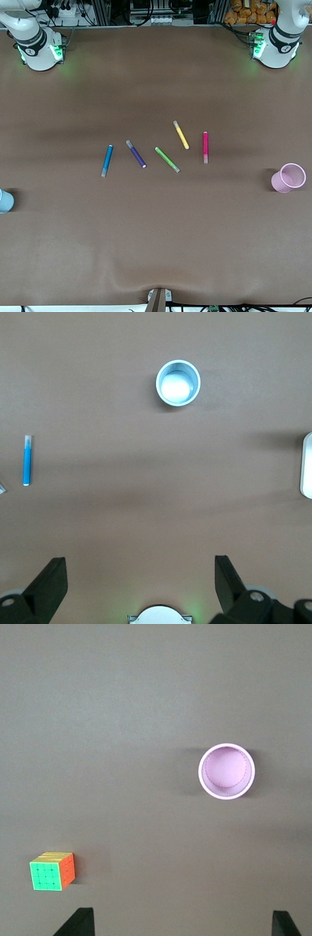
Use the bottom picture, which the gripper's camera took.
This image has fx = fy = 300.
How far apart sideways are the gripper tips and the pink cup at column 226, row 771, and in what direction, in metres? right: 0.057 metres
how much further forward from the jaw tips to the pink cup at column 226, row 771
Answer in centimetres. around 42.3 centimetres
